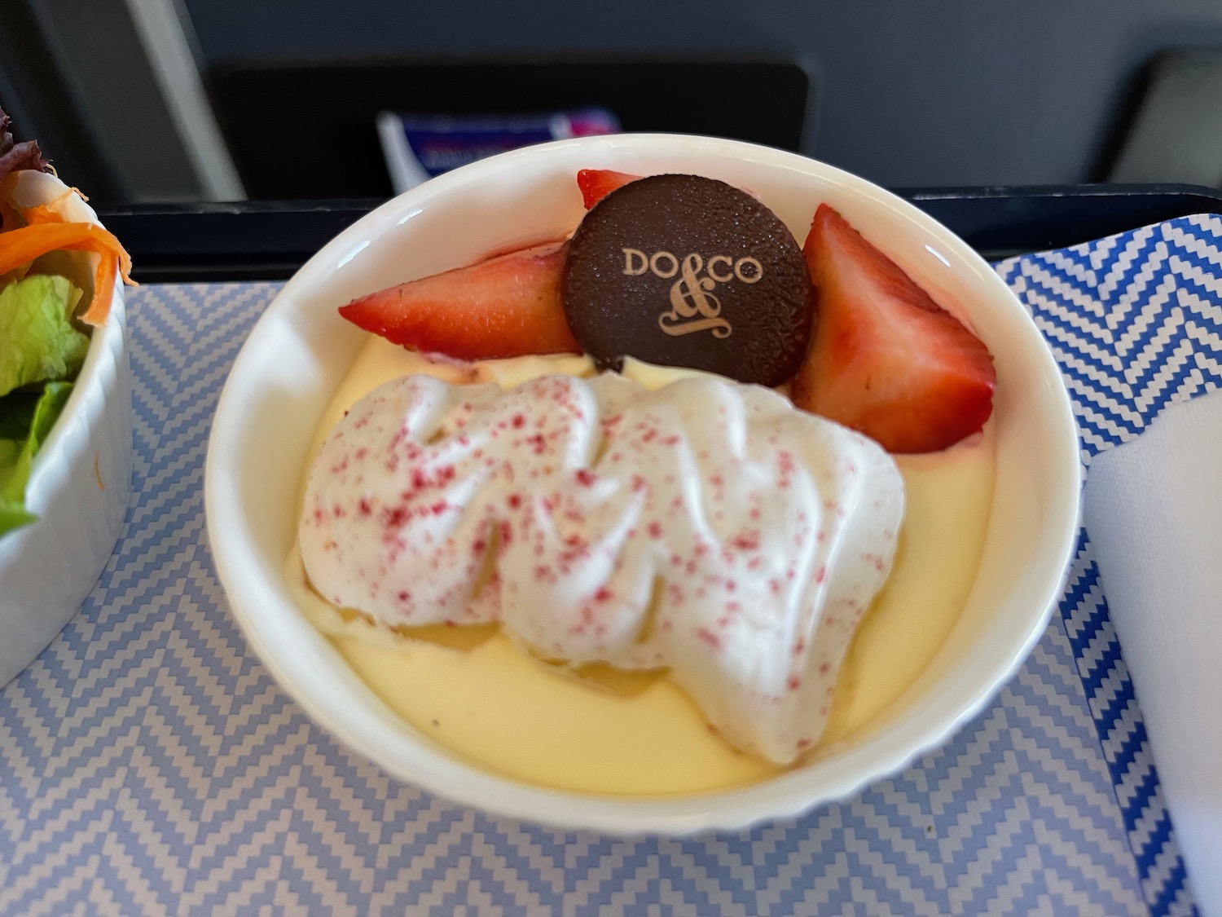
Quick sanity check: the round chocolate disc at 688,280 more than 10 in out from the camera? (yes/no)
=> no
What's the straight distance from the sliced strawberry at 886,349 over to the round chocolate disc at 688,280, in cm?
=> The distance is about 2.7 cm.
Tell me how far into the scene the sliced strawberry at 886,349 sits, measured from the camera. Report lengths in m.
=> It's roughly 0.169 m from the lens.
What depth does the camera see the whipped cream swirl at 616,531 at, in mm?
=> Its depth is about 146 mm.
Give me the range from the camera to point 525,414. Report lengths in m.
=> 0.153 m, roughly.
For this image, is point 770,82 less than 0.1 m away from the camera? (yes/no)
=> no
